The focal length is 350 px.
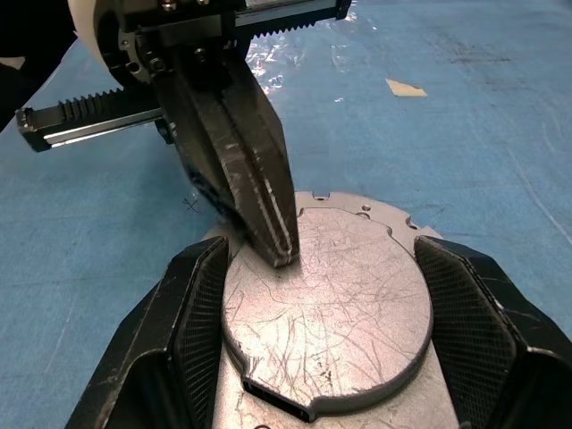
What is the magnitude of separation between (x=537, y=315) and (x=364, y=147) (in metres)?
0.160

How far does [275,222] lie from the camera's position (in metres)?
0.088

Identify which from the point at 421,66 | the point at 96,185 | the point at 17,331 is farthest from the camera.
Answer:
the point at 421,66

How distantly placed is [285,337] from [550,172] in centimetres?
20.0

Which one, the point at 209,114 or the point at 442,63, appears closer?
the point at 209,114

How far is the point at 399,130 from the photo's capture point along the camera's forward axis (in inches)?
8.89

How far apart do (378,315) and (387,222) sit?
1.39 inches

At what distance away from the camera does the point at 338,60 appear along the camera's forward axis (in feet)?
0.969

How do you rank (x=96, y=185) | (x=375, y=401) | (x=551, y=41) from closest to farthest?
(x=375, y=401) → (x=96, y=185) → (x=551, y=41)

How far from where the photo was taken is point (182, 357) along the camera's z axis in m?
0.063

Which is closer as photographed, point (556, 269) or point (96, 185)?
point (556, 269)

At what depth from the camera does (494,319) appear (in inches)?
2.57

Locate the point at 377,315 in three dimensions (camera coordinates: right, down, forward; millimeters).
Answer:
(22, 23, 81)

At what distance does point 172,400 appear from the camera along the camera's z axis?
0.206ft

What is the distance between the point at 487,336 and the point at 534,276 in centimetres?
10.8

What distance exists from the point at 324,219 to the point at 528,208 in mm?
136

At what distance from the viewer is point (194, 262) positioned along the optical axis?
0.267 feet

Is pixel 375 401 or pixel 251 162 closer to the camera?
pixel 375 401

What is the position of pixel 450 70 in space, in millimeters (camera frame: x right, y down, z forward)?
(137, -118, 286)

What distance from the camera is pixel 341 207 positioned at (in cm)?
11.3

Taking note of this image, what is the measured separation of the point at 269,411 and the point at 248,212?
0.044m

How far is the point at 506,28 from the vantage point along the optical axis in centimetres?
35.6

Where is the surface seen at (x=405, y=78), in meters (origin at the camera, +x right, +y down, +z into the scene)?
(0.096, -0.107, 0.275)
